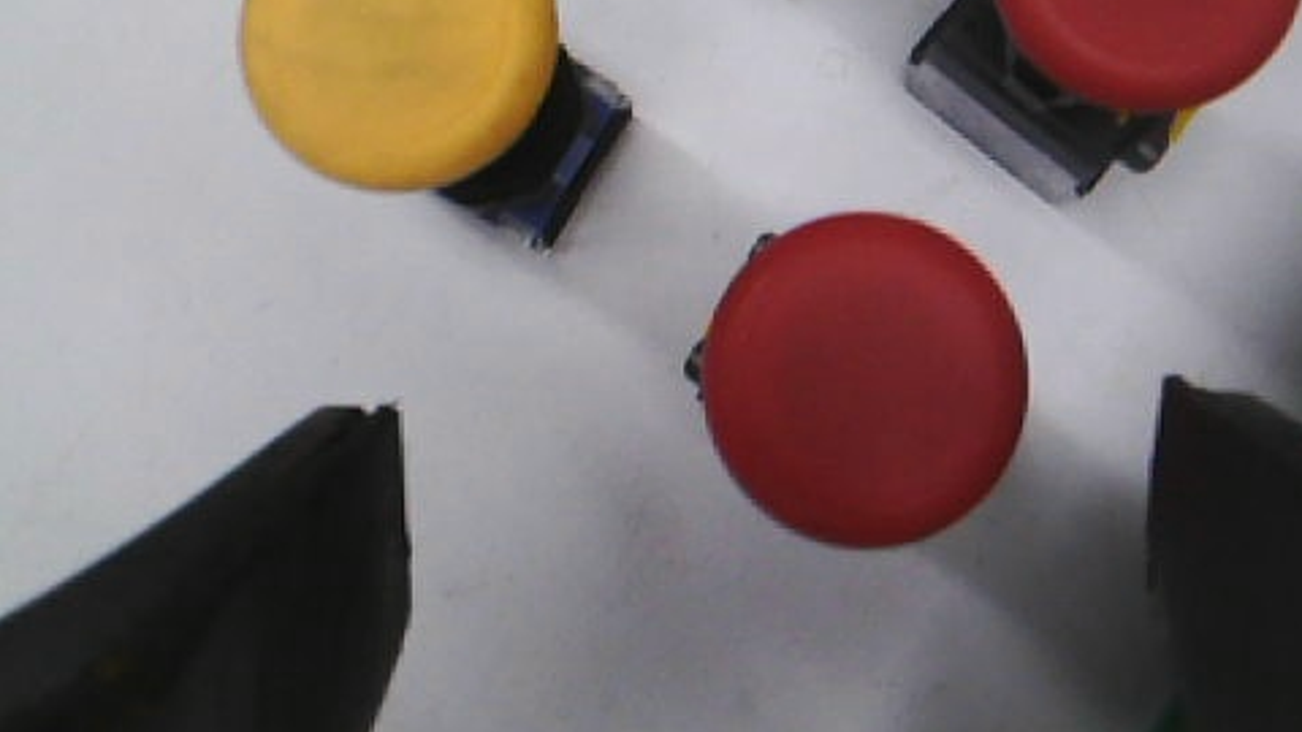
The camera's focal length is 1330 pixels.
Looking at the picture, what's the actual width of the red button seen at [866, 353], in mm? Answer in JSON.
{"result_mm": 38}
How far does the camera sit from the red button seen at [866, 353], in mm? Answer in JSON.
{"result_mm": 156}
